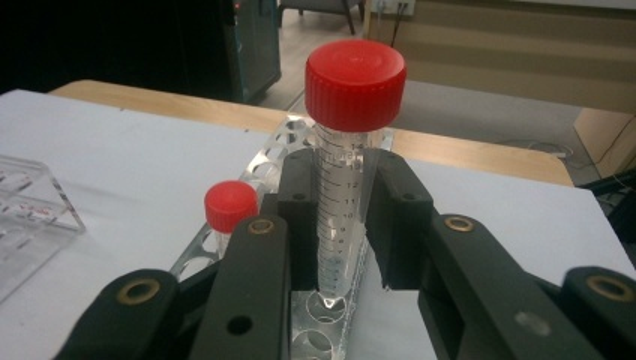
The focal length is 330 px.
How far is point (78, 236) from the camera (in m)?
0.286
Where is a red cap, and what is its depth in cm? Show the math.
Pixel: (356, 69)
Opposite edges: (306, 86), (402, 86)
Size in the image = 402 - 306 = 96 px
Physical size ≈ 1.8 cm
Depth = focal length × physical size / size in the image = 330 × 1.8 / 96 = 6.2 cm
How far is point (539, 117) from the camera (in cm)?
196.9
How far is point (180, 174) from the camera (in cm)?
35.6
